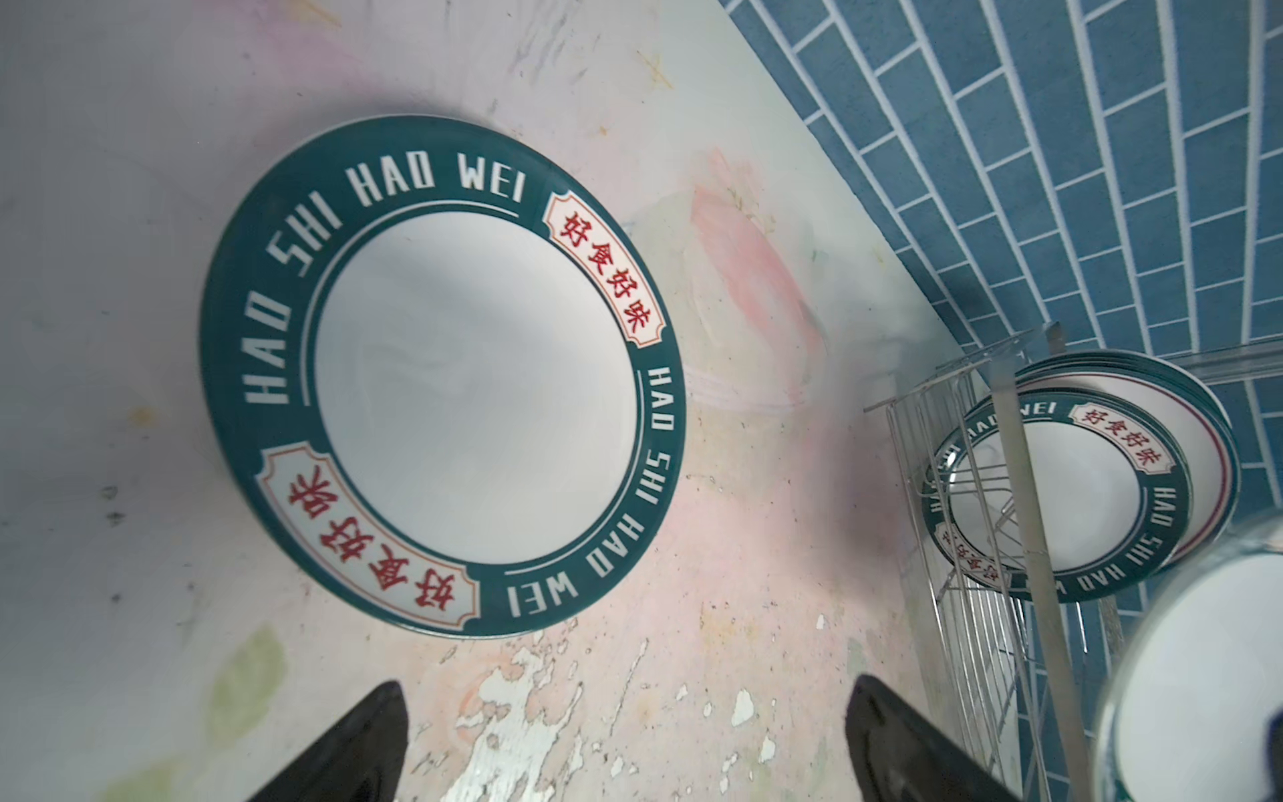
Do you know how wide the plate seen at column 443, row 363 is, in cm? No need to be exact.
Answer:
~18 cm
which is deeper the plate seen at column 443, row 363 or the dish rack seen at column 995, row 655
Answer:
the dish rack
